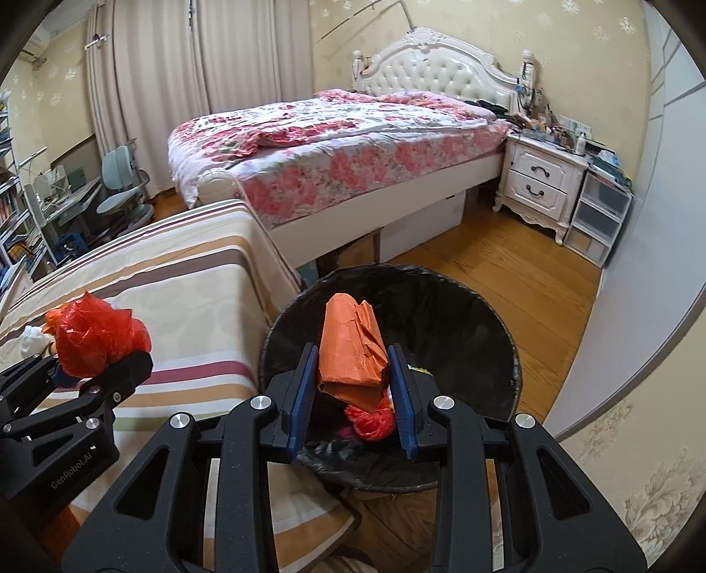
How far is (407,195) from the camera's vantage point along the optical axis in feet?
3.43

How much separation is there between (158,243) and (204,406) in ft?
0.94

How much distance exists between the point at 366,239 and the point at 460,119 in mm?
821

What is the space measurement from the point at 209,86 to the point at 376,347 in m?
3.08

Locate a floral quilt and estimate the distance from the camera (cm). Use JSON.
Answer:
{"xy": [336, 146], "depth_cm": 73.3}

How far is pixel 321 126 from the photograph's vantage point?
799 millimetres

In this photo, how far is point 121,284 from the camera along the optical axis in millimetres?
254

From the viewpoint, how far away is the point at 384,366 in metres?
0.11

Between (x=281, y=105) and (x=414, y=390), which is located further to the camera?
(x=281, y=105)

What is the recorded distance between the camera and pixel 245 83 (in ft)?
6.98

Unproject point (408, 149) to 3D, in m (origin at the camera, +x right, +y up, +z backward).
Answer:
(0.201, 0.499, -0.904)

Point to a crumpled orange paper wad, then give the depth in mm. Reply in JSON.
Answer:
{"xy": [351, 344], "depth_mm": 111}

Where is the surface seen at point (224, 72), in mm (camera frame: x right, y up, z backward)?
(-1327, 2180, -1905)

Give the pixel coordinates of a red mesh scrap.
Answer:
(371, 421)

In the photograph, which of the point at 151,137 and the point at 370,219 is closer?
the point at 370,219

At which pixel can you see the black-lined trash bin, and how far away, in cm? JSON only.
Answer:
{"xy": [463, 309], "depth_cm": 32.6}

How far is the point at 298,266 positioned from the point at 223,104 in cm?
248.4

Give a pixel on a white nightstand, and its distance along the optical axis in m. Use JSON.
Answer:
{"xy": [538, 185], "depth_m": 1.275}

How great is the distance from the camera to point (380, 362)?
10.7 centimetres

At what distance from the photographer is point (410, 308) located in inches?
14.88

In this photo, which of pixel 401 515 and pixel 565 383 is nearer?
pixel 401 515

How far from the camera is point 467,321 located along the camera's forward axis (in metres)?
0.32
